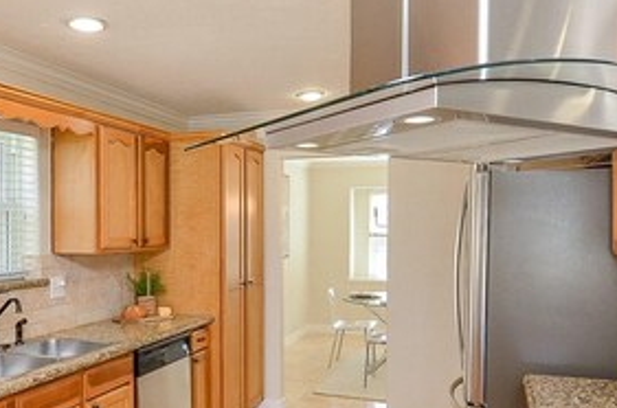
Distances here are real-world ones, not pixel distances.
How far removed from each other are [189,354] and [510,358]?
6.74 ft

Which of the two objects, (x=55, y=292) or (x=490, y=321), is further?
(x=55, y=292)

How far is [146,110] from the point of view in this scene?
15.2ft

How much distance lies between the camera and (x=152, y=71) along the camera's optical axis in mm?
3760

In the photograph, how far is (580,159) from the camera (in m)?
1.39

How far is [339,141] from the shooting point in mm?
1075

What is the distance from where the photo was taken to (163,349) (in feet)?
11.6

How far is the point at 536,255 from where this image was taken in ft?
8.52

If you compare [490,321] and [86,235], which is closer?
[490,321]

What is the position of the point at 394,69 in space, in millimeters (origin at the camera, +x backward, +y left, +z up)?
(-1141, -143, 229)

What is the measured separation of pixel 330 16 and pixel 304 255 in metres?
6.24

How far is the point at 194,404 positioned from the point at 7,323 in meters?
1.36

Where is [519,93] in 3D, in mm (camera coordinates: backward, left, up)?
(-887, -275, 143)

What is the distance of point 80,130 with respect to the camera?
134 inches

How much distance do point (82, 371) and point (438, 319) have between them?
2714 mm

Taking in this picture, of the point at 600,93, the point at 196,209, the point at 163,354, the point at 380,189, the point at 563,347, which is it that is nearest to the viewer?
the point at 600,93

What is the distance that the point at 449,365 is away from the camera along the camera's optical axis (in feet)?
15.1

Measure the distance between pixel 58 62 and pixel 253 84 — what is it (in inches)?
47.8

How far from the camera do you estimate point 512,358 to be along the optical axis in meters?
2.59

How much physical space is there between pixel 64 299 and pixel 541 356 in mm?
2618

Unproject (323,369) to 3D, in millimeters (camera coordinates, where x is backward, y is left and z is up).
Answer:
(-6684, -148, -1797)

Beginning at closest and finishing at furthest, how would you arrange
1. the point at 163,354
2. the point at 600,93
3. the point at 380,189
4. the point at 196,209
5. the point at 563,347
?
the point at 600,93 < the point at 563,347 < the point at 163,354 < the point at 196,209 < the point at 380,189

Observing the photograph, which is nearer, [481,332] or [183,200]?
[481,332]
